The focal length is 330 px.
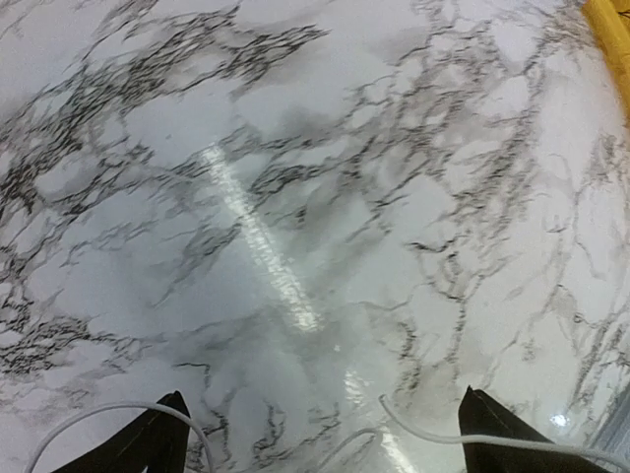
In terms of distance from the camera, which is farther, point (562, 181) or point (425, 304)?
point (562, 181)

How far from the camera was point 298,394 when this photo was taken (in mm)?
146

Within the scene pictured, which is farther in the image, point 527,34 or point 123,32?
point 527,34

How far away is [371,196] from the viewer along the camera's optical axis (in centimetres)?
16.5

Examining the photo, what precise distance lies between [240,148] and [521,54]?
9.46 inches

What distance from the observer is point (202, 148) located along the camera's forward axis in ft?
0.488

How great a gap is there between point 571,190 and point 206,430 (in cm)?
28.8

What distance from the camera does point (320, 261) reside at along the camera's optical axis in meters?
0.156

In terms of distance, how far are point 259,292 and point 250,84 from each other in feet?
0.346

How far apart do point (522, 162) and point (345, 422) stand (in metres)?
0.196

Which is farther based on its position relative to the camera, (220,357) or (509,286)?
(509,286)

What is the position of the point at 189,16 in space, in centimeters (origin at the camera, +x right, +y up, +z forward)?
(-7.8, 13.3, 15.4)

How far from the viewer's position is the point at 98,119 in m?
0.138

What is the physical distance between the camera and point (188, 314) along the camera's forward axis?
0.140 meters

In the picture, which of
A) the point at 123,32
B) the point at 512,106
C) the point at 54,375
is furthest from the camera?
the point at 512,106

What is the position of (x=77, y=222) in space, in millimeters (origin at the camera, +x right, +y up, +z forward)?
(-118, 10, 131)

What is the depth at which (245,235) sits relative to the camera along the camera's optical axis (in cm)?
14.9

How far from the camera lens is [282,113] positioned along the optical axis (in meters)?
0.159

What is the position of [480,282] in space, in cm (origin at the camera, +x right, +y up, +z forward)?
(9.1, -2.2, 17.5)

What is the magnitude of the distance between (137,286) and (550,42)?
1.263ft

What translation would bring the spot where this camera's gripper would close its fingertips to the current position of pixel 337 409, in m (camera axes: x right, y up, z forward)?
(0.007, -0.028, 0.057)

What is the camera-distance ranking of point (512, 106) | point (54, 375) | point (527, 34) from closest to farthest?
point (54, 375) → point (512, 106) → point (527, 34)

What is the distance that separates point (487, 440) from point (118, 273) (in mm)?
158

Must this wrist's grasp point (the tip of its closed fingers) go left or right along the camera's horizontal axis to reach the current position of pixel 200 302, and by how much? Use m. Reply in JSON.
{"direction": "left", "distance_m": 0.055}

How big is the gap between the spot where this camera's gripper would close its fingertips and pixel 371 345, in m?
0.068

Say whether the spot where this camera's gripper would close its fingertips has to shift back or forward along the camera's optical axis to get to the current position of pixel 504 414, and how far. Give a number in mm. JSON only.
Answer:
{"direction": "back", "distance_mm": 21}

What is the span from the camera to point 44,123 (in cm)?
13.0
